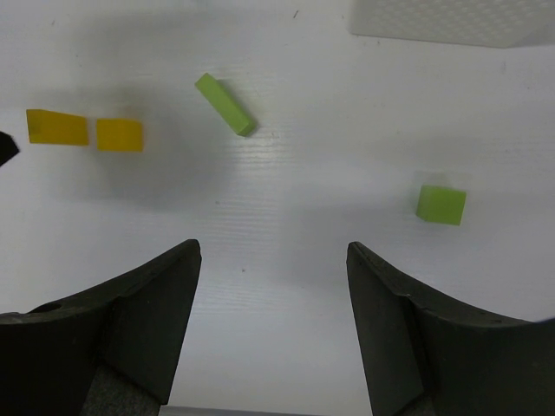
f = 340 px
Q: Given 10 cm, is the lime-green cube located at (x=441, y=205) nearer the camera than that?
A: no
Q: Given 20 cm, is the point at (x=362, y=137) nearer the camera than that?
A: no
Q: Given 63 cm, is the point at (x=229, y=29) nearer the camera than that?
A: yes
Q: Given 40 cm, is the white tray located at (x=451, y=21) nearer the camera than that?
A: yes
